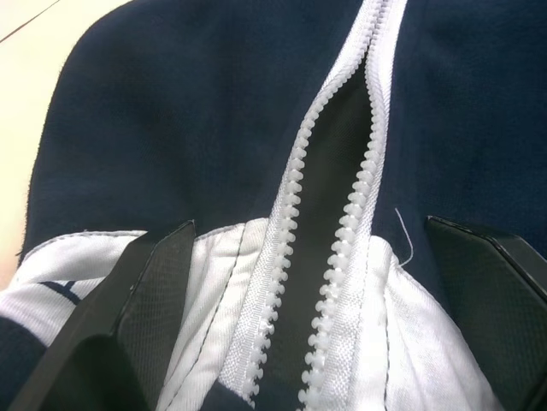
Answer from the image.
- Estimate the distance between the camera and point (179, 58). Use metres. A rough figure will do.
- 0.10 m
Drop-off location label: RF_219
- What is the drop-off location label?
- The drop-off location label is RF_219.
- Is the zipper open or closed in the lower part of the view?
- Open
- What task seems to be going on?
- A gripper seems to be handling a garment, perhaps to work its fastener.
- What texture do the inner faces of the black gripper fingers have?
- They have a fine, grid-like texture.
